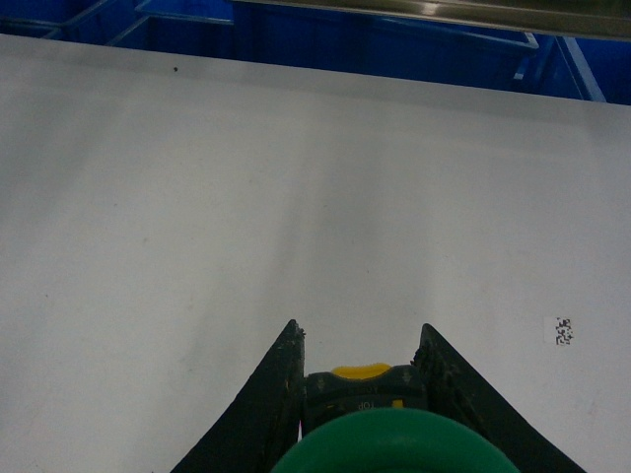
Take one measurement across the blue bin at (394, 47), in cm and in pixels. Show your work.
True size ≈ 46.3 cm
Opposite edges: (236, 29), (522, 62)
Size in pixels = √((522 - 236)² + (62 - 29)²) = 288 px
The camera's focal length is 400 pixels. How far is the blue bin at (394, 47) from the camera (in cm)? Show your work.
Depth = focal length · true size / size in pixels = 400 · 46.3 / 288 = 64.3 cm
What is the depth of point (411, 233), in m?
0.283
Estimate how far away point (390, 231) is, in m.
0.284
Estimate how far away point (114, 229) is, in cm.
28.1
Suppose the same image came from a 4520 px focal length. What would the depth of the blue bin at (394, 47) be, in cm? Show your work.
Depth = focal length · true size / size in pixels = 4520 · 46.3 / 288 = 726.7 cm
